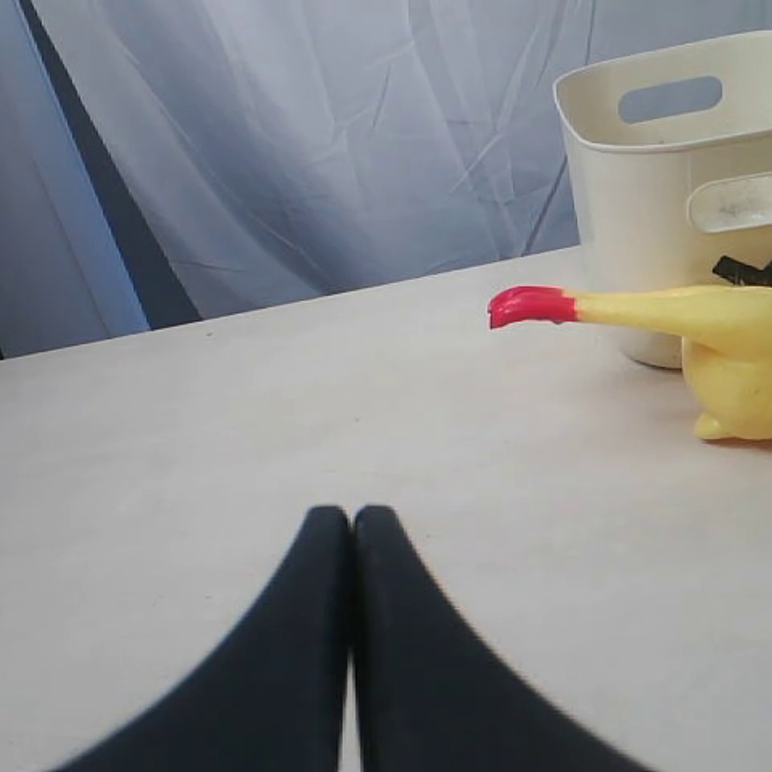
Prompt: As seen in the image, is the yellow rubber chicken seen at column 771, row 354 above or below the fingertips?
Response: above

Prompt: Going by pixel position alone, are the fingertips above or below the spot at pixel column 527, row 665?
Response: above

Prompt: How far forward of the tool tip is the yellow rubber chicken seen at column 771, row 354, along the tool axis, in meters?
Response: 0.255

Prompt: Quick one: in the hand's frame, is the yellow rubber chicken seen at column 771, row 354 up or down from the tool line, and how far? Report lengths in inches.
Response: down 2.5

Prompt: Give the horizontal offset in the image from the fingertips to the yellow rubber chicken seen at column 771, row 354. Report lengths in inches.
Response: right 7.9

